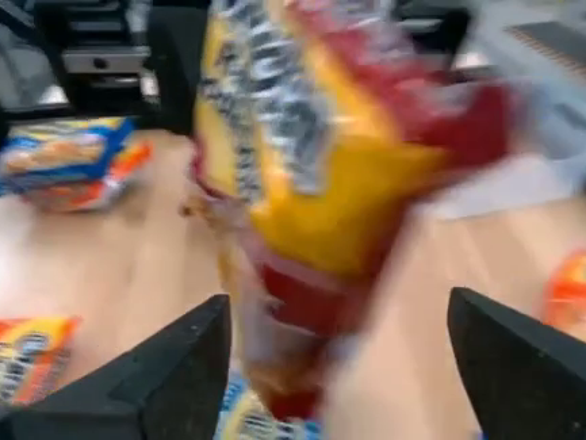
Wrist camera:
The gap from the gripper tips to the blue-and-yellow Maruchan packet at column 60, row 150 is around 44.6 centimeters.
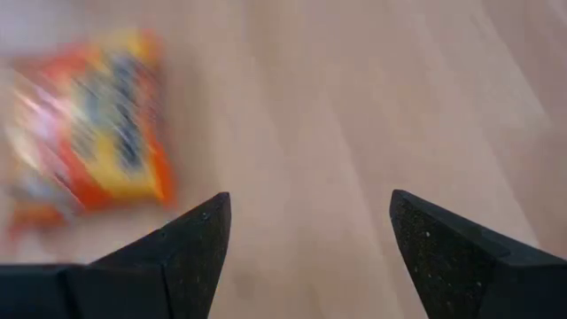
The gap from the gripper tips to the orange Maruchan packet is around 13.7 centimeters.
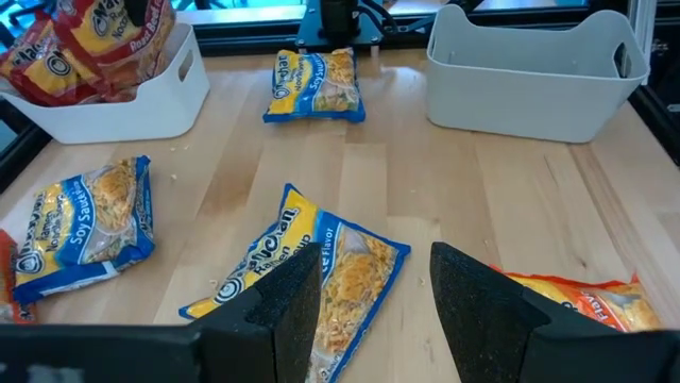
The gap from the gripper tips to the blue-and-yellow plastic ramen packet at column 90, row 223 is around 31.7 centimeters.
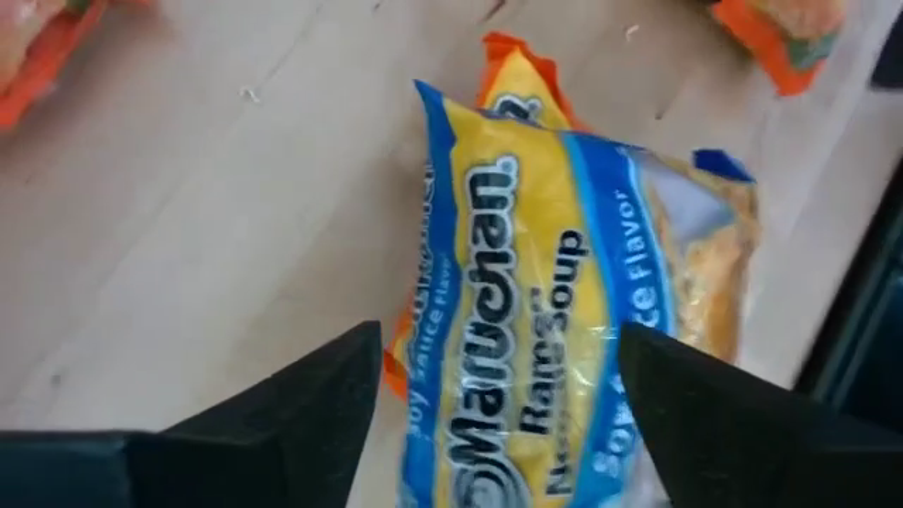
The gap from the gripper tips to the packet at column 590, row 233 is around 3.5 centimeters.
